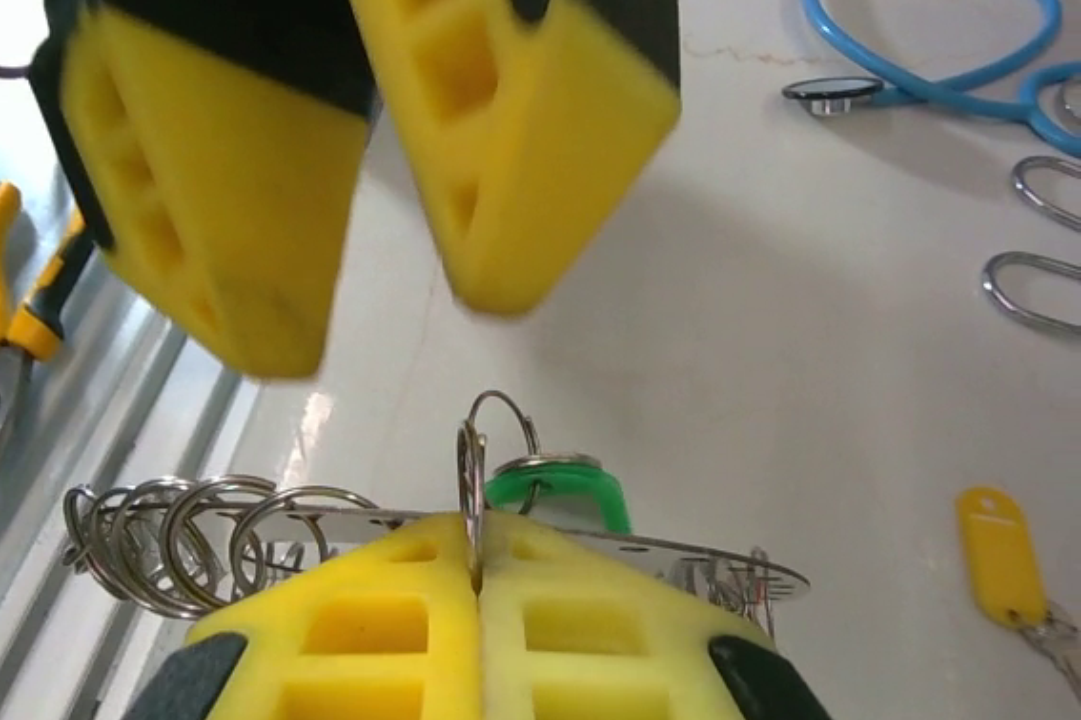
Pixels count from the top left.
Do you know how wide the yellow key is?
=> approx. 2.3 cm
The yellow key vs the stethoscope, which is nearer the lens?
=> the yellow key
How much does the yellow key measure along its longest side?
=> approx. 4.7 cm
